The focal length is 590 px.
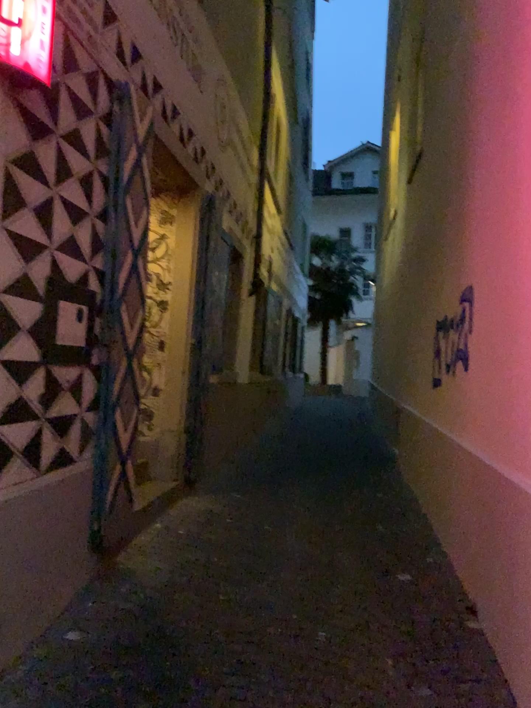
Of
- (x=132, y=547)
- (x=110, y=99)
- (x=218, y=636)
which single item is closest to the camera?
(x=218, y=636)

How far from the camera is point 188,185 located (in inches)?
187

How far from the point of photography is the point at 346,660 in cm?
264

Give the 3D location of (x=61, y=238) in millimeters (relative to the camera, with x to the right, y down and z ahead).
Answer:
(-961, -512, 2764)

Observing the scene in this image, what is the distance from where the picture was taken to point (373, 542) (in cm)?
418

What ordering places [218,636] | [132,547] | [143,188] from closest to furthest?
1. [218,636]
2. [143,188]
3. [132,547]

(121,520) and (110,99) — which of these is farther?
(121,520)

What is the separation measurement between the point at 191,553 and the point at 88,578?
2.70 ft

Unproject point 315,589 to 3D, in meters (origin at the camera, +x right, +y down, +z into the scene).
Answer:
(0.30, 1.41, 3.40)

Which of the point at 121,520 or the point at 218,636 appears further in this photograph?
the point at 121,520

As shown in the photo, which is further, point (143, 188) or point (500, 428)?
point (143, 188)

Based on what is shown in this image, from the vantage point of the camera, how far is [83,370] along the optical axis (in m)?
3.06

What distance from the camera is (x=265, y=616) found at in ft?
9.99

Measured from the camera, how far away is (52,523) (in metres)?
2.77

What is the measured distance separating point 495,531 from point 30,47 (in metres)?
2.97

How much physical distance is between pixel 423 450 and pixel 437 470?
21.8 inches

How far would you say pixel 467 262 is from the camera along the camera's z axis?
3.75 m

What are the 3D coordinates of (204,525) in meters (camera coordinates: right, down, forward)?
(-0.45, 1.36, 4.44)

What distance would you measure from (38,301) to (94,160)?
3.03 ft

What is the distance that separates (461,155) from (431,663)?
292 cm

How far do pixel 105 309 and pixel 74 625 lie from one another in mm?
1618

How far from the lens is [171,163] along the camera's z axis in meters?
4.40

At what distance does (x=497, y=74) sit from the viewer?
3227mm
